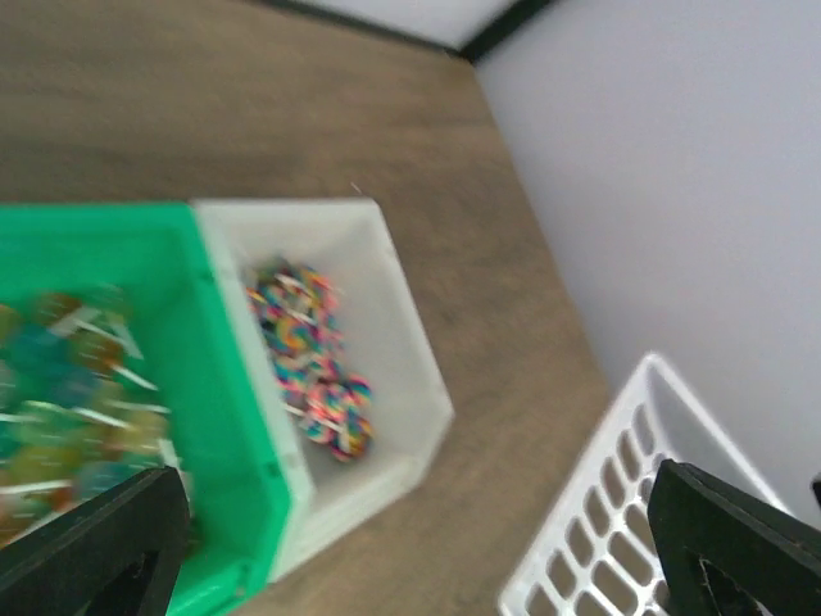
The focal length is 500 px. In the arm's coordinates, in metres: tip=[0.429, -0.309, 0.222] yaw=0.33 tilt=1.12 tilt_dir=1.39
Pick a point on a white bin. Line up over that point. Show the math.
White bin: pixel (340, 236)
Going straight down, the gripper lands at: (97, 538)
Gap right in the picture ≈ 0.083 m
Gap up in the picture ≈ 0.177 m
Picture right, in the arm's axes = (cos(yaw), sin(yaw)) = (cos(0.33), sin(0.33)) = (0.946, 0.324)
Picture up, in the arm's axes = (-sin(yaw), cos(yaw)) = (-0.324, 0.946)
Move = gap right × picture right + gap up × picture up = 0.083 × (0.946, 0.324) + 0.177 × (-0.324, 0.946) = (0.021, 0.194) m
Target = tip + move = (0.429, -0.309) + (0.021, 0.194) = (0.450, -0.115) m
Length of the move = √(0.021² + 0.194²) = 0.195 m
Lined up already (within 0.02 m)? 0.195 ≥ 0.02, so no
